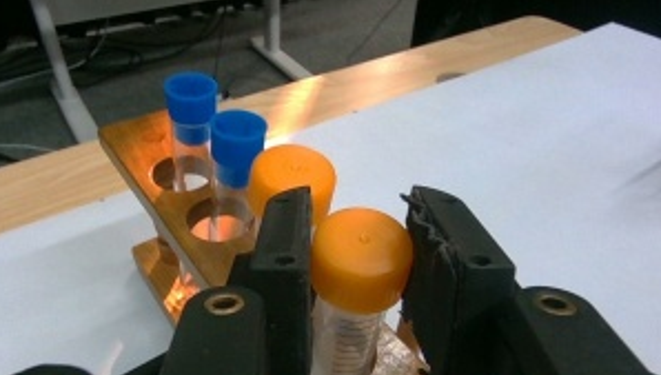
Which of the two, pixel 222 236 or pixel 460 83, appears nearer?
pixel 222 236

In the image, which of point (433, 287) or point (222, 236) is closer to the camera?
point (433, 287)

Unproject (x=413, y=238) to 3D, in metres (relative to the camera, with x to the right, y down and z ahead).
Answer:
(0.015, 0.010, 0.091)

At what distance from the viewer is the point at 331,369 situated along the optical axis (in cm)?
9.8

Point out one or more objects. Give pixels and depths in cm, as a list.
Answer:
- orange-capped tube [360,265]: 8.3 cm

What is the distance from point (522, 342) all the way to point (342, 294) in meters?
0.031

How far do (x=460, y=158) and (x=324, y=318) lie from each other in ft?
0.908

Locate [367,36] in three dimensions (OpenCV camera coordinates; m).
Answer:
(0.154, -0.643, 2.106)

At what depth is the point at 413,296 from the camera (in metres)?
0.090

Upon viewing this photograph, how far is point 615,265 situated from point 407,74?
0.921 ft

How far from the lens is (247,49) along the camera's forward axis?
1.921m

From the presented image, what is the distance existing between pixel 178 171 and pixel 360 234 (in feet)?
0.334

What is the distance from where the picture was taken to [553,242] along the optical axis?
28.7 centimetres

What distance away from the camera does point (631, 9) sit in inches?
40.91

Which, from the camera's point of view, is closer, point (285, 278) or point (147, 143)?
point (285, 278)

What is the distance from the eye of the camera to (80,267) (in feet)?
0.809

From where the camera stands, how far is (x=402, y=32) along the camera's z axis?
216.1 cm

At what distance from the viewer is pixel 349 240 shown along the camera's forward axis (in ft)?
0.286
